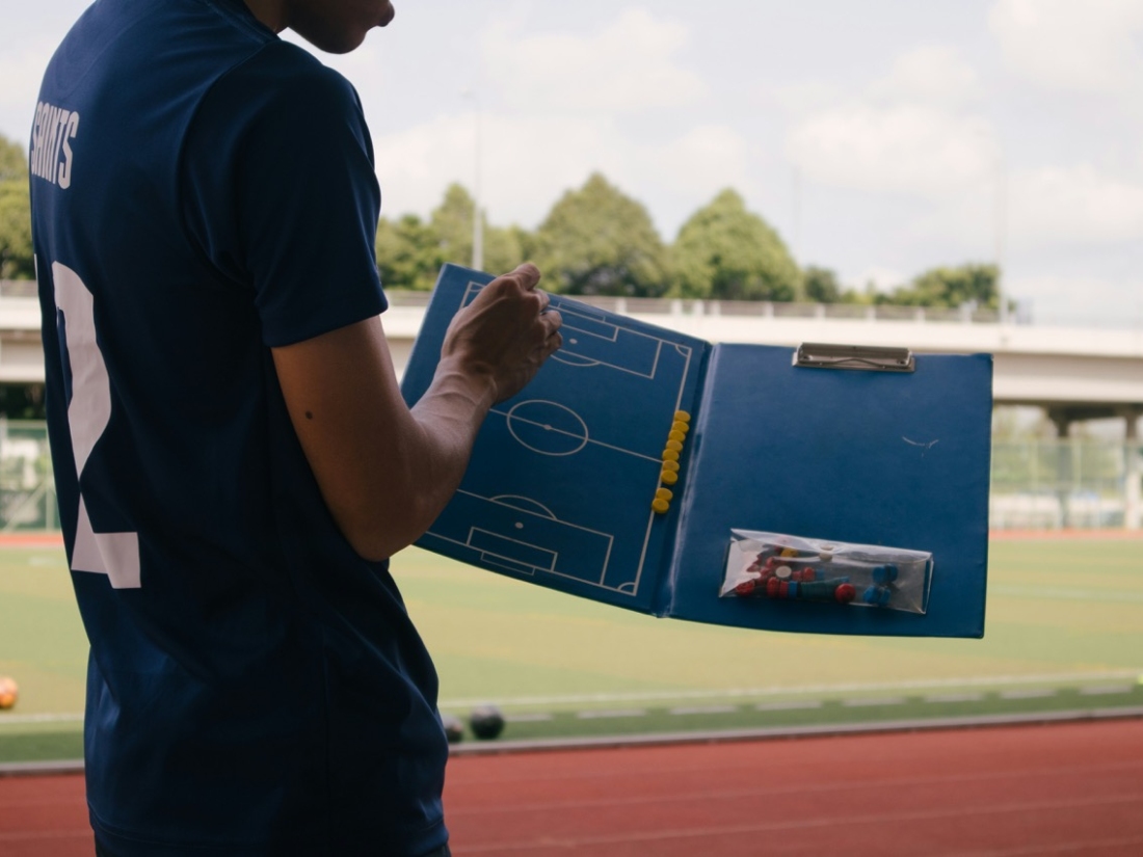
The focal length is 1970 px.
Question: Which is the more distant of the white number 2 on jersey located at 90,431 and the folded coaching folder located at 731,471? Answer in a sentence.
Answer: That's the folded coaching folder.

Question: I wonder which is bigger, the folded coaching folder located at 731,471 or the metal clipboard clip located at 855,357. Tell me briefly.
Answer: Larger one: the folded coaching folder.

